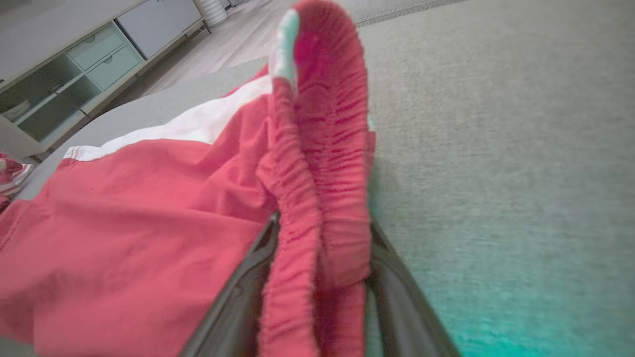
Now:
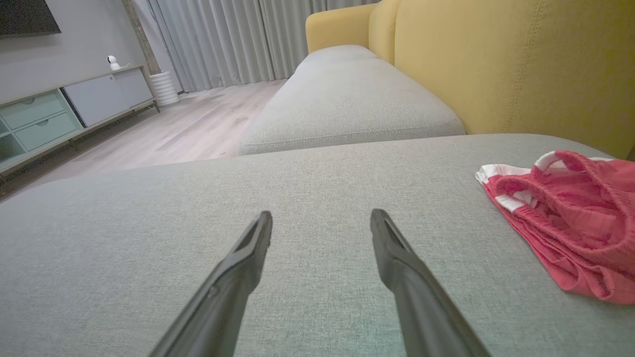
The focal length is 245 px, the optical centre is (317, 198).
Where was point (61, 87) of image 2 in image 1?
[115, 18]
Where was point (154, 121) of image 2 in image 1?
[207, 44]
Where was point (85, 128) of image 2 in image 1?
[146, 60]
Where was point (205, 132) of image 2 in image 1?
[258, 47]
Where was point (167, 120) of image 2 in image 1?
[220, 40]
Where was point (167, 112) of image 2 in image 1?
[218, 32]
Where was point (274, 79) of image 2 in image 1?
out of view
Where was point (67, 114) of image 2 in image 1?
[127, 47]
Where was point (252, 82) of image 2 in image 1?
out of view
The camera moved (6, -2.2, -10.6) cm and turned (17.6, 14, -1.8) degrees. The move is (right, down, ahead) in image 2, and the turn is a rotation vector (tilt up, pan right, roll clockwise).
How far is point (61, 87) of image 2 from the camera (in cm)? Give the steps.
In image 1: (115, 18)
Lens distortion: too large to triangulate
Estimated depth ≈ 169.6 cm
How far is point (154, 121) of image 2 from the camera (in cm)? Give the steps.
In image 1: (207, 44)
Lens distortion: small
Corrected for the turn = (207, 44) rotated by (-17.6, -14, 1.8) degrees = (151, 117)
Shift in y = 117 - 121 = -4 px, too small to triangulate
Estimated depth ≈ 237.4 cm
